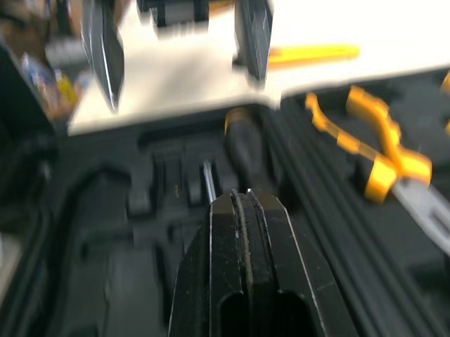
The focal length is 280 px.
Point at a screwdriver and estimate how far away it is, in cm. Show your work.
Location: (246, 144)
Edge pixels: (231, 158), (265, 148)
Apparent size = √((265 − 231)² + (158 − 148)²) = 35 px
Actual size ≈ 2.2 cm
Depth = focal length × actual size / apparent size = 280 × 2.2 / 35 = 17.6 cm
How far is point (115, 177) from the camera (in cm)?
18.5
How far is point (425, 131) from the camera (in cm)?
17.0
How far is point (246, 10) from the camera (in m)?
0.143
